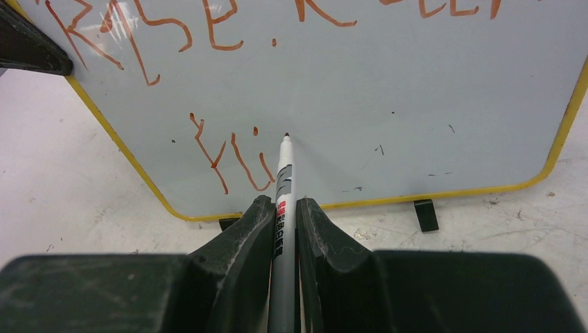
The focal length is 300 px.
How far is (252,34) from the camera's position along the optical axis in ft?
0.539

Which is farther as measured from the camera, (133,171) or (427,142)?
(133,171)

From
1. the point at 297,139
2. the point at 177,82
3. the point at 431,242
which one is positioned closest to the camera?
the point at 177,82

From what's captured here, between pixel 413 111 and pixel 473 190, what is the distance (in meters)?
0.089

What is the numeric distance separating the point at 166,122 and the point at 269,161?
0.077m

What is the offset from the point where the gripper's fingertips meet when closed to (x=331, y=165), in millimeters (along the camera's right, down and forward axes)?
(32, -19, 72)

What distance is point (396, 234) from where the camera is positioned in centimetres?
24.3

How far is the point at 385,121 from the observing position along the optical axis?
7.56 inches

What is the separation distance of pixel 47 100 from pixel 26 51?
361 millimetres

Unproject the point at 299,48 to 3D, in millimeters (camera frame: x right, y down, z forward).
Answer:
(4, -65, 166)

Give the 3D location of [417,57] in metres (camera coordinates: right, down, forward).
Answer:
(0.068, -0.059, 0.163)

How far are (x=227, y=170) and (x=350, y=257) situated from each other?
0.173 meters

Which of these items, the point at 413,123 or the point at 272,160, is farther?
the point at 272,160

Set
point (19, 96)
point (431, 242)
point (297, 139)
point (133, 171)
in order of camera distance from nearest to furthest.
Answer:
point (297, 139) < point (431, 242) < point (133, 171) < point (19, 96)

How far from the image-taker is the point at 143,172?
23.9 cm

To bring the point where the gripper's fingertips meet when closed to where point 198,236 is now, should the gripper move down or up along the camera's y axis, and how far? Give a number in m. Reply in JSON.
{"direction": "down", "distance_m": 0.050}

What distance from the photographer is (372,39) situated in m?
0.159

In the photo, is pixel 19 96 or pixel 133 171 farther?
pixel 19 96

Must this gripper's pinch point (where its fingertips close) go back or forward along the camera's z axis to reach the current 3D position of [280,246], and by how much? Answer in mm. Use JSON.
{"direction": "back", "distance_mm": 38}

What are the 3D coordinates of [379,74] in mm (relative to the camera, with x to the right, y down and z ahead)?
(50, -52, 172)

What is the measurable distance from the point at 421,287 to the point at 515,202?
0.258m

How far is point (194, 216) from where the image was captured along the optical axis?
0.889 feet

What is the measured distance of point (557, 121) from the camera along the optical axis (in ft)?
0.591

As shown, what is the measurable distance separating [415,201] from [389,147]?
5.8 cm

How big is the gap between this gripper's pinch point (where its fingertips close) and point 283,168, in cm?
2.0

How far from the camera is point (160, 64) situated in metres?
0.181

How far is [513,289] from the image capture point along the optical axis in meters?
0.030
